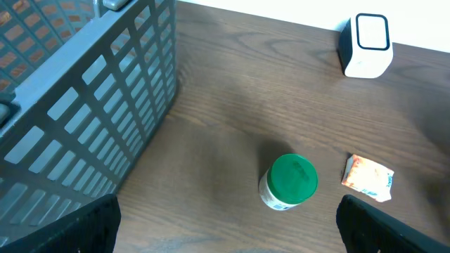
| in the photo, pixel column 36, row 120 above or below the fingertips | above |
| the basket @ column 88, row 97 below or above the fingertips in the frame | above |
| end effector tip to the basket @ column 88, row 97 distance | 15.6 centimeters |
